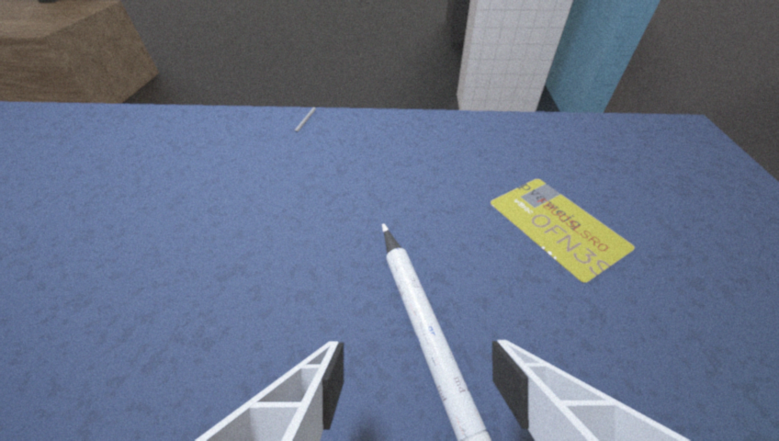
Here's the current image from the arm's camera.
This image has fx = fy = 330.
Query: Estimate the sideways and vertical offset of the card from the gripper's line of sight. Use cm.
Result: right 11.1 cm; up 5.4 cm
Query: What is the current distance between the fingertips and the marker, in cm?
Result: 2.9 cm
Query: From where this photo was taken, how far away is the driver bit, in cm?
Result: 33.7 cm
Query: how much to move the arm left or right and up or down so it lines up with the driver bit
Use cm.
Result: left 10.1 cm; up 16.3 cm
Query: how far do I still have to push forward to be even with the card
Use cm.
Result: 9.6 cm
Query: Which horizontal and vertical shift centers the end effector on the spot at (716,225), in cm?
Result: right 22.3 cm; up 5.7 cm
